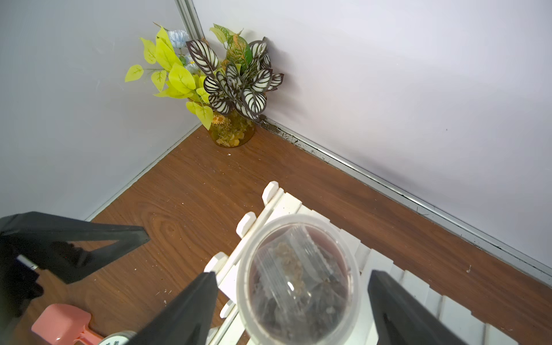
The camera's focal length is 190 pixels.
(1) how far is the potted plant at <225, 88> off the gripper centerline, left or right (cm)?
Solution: Left by 12.5 cm.
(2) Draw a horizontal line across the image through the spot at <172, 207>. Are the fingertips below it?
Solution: Yes.
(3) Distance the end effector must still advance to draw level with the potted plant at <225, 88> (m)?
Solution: Around 0.339 m.
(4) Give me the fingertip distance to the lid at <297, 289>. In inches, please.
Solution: Around 0.4 in.
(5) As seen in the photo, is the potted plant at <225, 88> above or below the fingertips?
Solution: Above.
